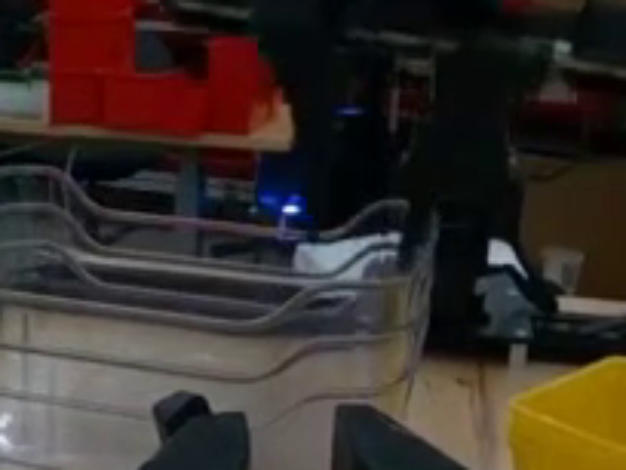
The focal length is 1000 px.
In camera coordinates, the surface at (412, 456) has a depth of 9.0 cm.
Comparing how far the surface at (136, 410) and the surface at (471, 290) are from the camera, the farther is the surface at (471, 290).
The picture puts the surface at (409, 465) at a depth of 8.9 cm.
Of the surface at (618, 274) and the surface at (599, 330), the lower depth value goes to the surface at (599, 330).
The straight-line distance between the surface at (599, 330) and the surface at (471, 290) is 9.7 cm.
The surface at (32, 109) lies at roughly 251.0 cm from the camera.
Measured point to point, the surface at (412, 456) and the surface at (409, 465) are 0.2 cm apart.
